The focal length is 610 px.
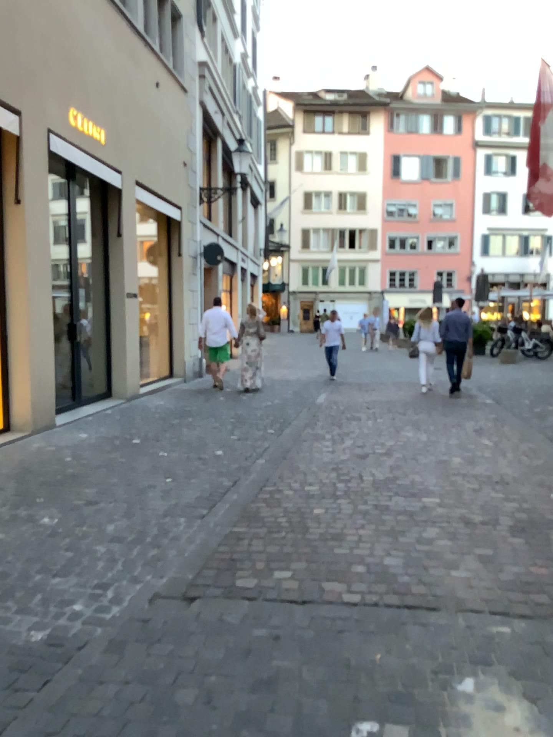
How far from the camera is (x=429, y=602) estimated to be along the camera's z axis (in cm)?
283

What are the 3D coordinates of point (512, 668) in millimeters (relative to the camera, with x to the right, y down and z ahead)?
(886, 1149, 2271)

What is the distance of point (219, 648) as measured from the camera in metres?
2.45

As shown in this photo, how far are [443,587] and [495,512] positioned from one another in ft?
4.17

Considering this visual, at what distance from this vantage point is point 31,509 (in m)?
4.12

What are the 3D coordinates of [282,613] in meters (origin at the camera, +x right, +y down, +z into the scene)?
(0.03, 1.13, 2.73)

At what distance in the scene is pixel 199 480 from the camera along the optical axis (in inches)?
192

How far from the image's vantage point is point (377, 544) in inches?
140

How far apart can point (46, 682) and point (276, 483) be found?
2.71 m

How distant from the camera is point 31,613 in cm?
275

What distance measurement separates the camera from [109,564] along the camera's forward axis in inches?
131

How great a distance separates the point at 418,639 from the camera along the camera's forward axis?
97.6 inches

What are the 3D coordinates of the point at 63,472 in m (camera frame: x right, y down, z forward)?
(-1.72, 0.91, 4.93)

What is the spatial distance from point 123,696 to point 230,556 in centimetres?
131

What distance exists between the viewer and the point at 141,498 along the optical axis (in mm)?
4461
